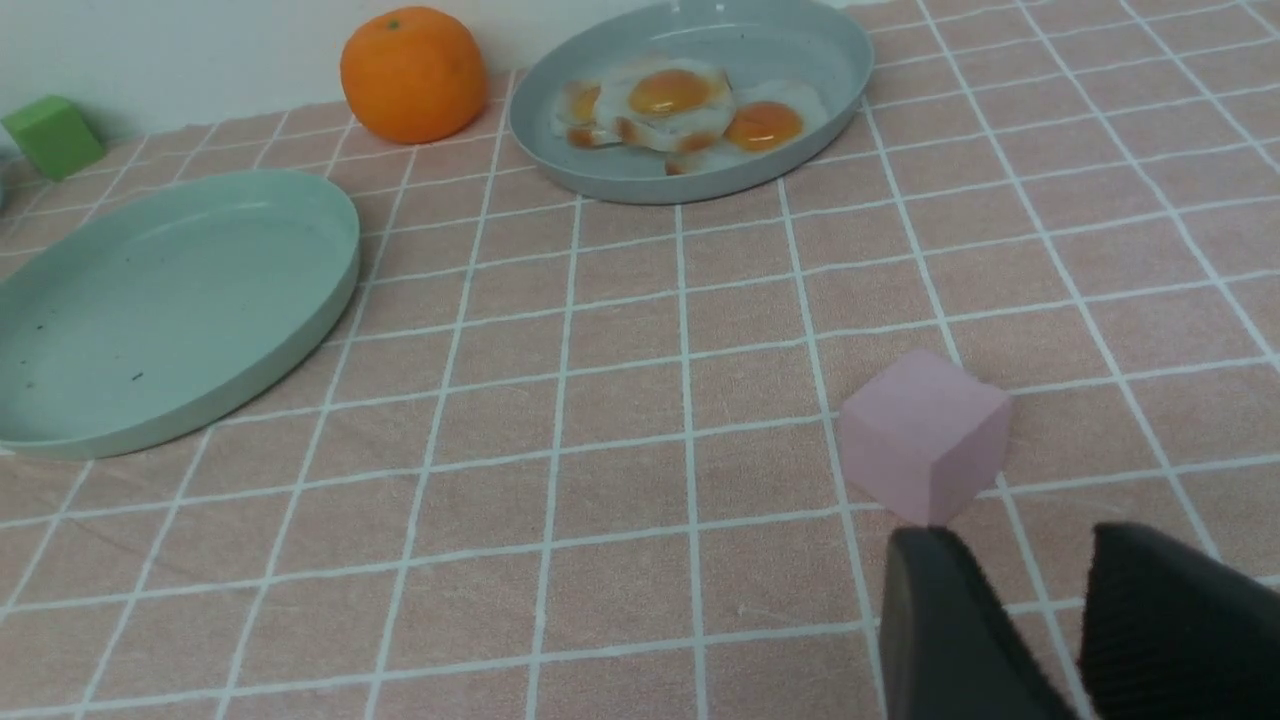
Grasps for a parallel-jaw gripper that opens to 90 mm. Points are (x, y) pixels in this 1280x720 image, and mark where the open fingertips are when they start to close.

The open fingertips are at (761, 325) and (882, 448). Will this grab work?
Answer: No

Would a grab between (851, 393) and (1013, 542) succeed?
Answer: Yes

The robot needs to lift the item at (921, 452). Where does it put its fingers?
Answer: [[784, 481], [1070, 448]]

